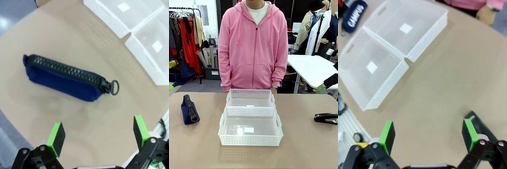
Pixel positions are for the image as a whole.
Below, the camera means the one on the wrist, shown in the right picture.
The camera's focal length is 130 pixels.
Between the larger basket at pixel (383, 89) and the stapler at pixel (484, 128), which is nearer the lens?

Between the stapler at pixel (484, 128) and the larger basket at pixel (383, 89), the one closer to the camera is the stapler.

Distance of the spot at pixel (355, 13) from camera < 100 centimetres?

Yes

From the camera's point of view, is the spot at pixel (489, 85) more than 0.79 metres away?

No

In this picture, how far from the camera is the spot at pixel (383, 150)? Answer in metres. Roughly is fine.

The z-distance from the camera to the spot at pixel (383, 150) is 0.09 metres.

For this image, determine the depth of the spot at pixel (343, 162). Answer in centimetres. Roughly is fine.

Along the camera's viewing axis, the spot at pixel (343, 162) is 60 centimetres out.

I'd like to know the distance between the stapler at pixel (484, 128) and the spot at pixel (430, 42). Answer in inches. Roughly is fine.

Straight-line distance, the stapler at pixel (484, 128) to the spot at pixel (430, 42): 13 inches.

